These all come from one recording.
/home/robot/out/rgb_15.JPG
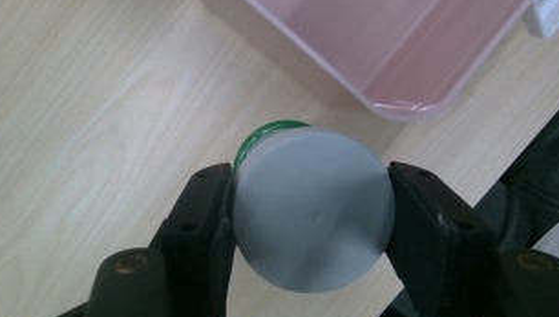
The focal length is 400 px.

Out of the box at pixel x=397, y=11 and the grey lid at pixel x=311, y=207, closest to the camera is the grey lid.
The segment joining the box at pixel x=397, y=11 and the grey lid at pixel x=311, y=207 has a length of 9.5 inches.
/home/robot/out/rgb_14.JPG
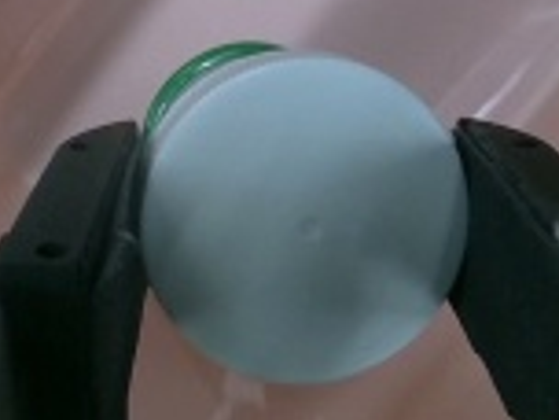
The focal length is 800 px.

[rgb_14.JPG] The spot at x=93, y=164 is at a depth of 3.6 inches.
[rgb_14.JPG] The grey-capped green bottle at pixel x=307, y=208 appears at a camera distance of 3.7 inches.
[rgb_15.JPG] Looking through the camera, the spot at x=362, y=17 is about 11.3 inches away.
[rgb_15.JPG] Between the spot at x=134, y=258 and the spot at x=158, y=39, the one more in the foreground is the spot at x=134, y=258.
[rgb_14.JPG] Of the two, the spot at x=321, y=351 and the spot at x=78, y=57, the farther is the spot at x=78, y=57.
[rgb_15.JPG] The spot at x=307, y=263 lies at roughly 3.8 inches from the camera.
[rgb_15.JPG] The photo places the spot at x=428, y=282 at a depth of 3.2 inches.
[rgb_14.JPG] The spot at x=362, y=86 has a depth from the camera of 3.7 inches.
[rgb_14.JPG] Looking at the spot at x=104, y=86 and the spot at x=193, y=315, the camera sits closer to the spot at x=193, y=315.
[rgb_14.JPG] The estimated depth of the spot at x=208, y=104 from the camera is 3.6 inches.
